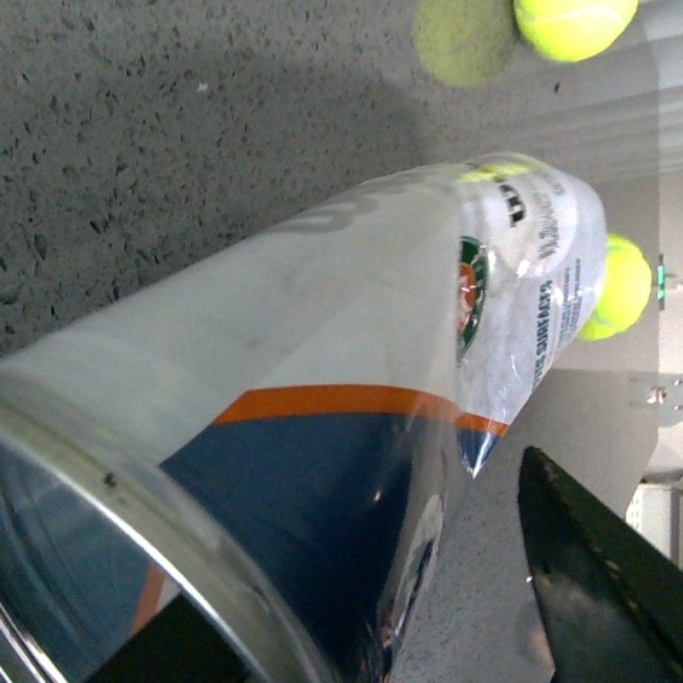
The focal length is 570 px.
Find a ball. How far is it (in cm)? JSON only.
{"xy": [568, 29], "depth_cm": 30.0}
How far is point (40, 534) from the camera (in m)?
0.098
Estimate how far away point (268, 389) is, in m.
0.072
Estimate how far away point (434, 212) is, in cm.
12.4
